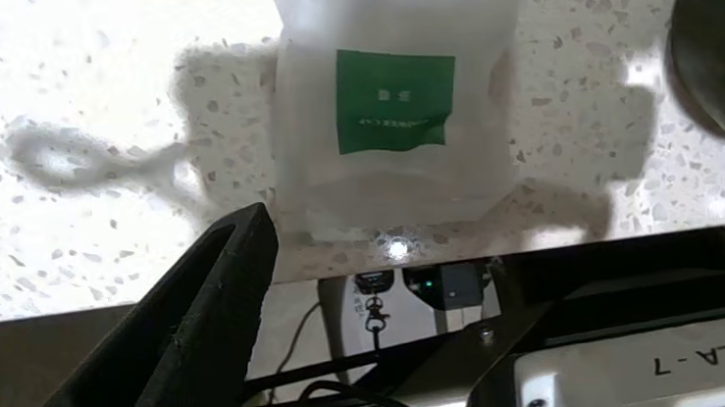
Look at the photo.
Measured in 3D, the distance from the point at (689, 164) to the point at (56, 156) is 19 cm.
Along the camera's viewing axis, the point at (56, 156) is 19 cm out.
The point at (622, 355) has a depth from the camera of 34 cm.
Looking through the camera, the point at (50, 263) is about 21 cm away.
